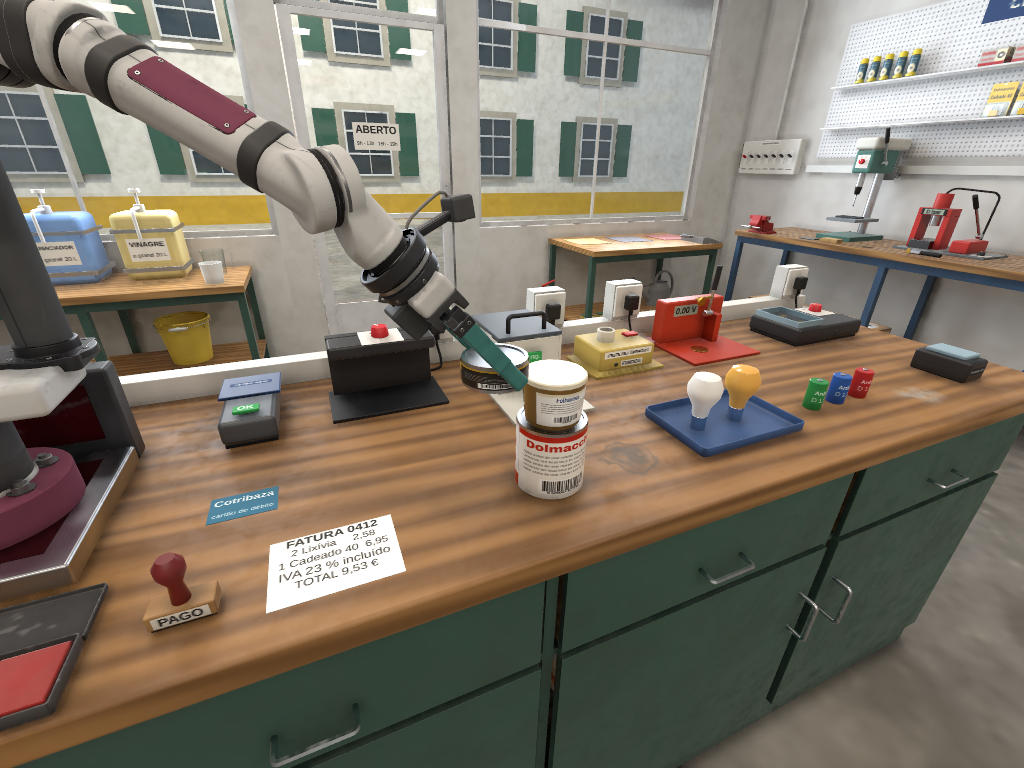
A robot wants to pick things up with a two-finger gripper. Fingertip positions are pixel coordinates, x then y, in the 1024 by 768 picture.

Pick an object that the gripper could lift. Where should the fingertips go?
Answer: [[147, 588], [199, 572]]

